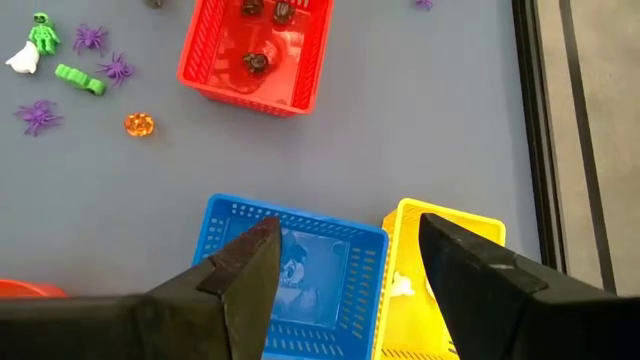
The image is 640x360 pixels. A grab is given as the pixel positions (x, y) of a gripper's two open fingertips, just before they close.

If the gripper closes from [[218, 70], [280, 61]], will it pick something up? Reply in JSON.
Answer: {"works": false, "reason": "blocked"}

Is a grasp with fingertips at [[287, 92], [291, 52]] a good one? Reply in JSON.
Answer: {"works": false, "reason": "misses"}

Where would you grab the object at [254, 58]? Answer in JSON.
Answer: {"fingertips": [[254, 85], [256, 48]]}

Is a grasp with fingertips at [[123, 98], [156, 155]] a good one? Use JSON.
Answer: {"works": true}

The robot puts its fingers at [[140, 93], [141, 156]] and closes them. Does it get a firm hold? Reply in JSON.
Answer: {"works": true}

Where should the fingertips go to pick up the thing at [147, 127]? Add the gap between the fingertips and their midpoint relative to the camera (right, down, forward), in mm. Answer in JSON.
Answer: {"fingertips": [[120, 141], [161, 111]], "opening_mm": 45, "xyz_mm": [-162, -47, 295]}

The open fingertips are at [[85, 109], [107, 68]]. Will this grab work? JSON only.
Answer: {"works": true}

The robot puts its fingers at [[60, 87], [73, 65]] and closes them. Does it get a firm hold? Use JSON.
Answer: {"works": true}

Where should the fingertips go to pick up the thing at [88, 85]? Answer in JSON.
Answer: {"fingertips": [[75, 99], [94, 68]]}

